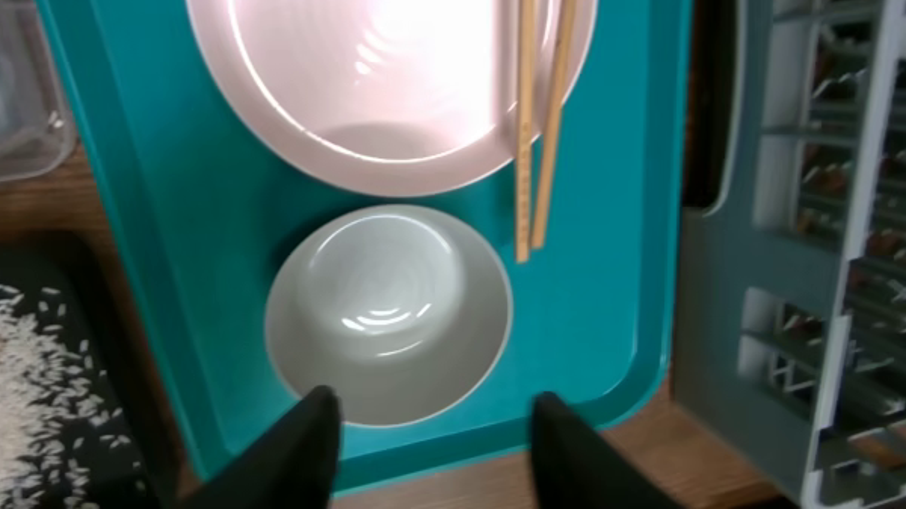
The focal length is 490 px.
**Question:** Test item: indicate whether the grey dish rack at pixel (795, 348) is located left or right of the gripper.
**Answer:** right

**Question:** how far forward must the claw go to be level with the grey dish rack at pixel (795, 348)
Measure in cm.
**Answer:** 13.5

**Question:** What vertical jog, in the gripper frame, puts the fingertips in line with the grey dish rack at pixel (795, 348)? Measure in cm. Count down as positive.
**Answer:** 9.3

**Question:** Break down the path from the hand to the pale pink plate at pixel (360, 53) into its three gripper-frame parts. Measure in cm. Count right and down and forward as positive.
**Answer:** [-3.6, -4.8, 18.0]

